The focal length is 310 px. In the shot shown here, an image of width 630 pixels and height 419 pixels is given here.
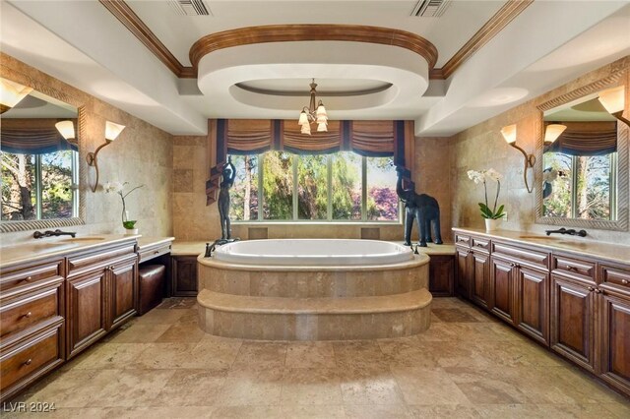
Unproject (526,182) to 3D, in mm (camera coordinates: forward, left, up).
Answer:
(3121, -2160, 277)

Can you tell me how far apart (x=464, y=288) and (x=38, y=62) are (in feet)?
14.6

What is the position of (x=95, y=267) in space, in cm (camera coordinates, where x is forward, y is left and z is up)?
(240, 172, -45)

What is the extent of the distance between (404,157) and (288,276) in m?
2.80

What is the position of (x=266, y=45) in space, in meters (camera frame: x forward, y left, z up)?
(2.73, 0.44, 1.46)

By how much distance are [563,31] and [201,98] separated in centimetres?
341

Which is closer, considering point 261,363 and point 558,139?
point 261,363

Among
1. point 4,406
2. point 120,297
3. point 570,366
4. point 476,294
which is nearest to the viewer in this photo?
point 4,406

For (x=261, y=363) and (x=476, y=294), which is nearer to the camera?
(x=261, y=363)

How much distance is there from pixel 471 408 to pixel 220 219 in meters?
3.56

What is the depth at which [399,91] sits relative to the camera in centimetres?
343

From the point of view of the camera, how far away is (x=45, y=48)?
6.59 ft

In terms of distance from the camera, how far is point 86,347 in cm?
229

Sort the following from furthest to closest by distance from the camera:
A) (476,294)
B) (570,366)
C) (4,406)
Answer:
(476,294)
(570,366)
(4,406)

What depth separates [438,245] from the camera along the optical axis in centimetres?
418

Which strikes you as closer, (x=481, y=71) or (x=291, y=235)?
(x=481, y=71)

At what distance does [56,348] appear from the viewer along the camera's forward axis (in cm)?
203

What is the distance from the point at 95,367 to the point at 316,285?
1.74m

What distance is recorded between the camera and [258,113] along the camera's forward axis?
427cm

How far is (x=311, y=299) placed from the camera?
2750 mm

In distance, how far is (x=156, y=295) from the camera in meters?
3.38

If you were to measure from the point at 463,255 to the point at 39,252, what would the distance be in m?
3.84

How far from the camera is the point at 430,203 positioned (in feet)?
13.6
